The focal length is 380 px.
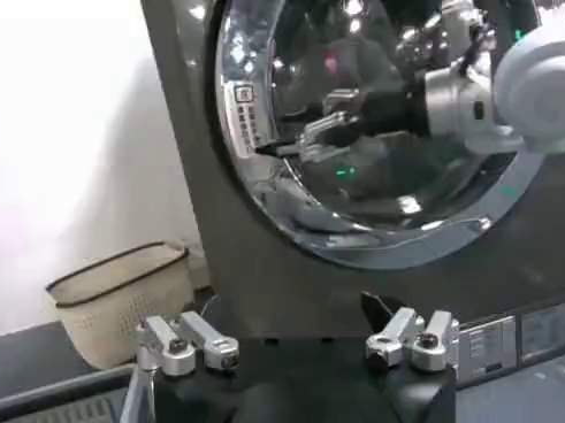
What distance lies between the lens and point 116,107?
1334 millimetres

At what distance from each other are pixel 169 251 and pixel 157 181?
0.286m

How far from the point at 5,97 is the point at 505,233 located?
1.516 metres

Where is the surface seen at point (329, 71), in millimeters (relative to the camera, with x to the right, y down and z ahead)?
(71, -213, 579)

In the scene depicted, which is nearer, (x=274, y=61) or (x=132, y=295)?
(x=274, y=61)

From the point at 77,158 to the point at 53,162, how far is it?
84 mm

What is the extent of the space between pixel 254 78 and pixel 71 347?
1.208 meters

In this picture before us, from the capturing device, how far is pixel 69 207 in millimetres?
1382

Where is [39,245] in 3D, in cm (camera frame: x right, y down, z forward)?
(-91.5, 12.8, 139.7)

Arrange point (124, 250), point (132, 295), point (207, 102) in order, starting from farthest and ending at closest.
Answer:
point (124, 250) → point (132, 295) → point (207, 102)

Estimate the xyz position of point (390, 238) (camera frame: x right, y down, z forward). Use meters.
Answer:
(0.159, 0.040, 0.565)

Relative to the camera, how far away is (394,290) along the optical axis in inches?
25.76

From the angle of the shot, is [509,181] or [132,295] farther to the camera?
[132,295]

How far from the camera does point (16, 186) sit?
1.328m

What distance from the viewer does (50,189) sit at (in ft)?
4.438

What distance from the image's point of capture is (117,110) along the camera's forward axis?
133.8 cm

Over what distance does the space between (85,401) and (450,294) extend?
0.628 meters

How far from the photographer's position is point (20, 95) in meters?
1.262

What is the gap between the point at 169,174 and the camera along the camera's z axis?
4.695 ft

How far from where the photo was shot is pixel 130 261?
1.341 m

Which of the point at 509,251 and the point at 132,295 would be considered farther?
the point at 132,295

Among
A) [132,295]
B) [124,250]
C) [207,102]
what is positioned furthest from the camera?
[124,250]

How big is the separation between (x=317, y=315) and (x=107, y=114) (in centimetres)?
110.0
